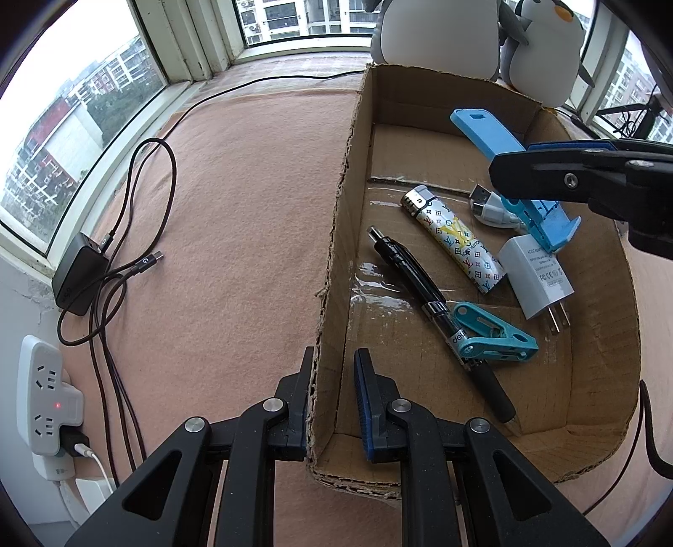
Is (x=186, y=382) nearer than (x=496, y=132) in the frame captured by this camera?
No

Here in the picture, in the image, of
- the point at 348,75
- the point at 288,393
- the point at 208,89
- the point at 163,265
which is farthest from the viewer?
the point at 208,89

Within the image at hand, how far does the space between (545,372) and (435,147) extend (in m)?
0.191

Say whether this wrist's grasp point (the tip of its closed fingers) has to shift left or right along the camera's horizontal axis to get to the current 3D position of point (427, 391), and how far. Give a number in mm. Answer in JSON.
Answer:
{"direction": "right", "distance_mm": 47}

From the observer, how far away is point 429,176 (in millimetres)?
173

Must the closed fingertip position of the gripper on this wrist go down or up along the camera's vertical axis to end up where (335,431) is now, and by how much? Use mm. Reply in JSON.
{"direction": "down", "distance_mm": 39}

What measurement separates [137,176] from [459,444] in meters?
0.346

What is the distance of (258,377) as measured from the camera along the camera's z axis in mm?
136

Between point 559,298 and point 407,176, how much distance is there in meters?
0.133

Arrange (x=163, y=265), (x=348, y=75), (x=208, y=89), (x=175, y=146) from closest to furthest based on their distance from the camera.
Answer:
1. (x=163, y=265)
2. (x=175, y=146)
3. (x=348, y=75)
4. (x=208, y=89)

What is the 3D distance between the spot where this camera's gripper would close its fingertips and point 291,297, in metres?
0.045

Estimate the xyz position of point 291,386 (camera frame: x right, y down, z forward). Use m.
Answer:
(-0.018, 0.037, 0.091)

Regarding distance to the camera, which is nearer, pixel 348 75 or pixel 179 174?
pixel 179 174

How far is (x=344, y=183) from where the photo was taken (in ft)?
0.333

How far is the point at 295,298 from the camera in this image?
0.498 feet

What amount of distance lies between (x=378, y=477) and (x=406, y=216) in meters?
0.148

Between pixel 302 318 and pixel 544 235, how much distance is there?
156 mm

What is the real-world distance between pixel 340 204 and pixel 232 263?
98 mm

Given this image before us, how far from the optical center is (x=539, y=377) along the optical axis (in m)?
0.115

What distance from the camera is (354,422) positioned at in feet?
0.393

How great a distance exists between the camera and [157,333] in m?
0.149

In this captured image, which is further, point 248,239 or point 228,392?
point 248,239

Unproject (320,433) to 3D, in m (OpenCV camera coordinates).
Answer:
(-0.006, 0.052, 0.081)

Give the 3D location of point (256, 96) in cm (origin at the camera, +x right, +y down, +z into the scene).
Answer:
(-10.4, -24.2, 25.2)

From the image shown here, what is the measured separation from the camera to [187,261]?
0.168m

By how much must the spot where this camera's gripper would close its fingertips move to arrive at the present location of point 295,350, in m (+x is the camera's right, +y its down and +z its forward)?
(-0.024, 0.001, 0.010)

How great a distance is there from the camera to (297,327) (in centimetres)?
14.6
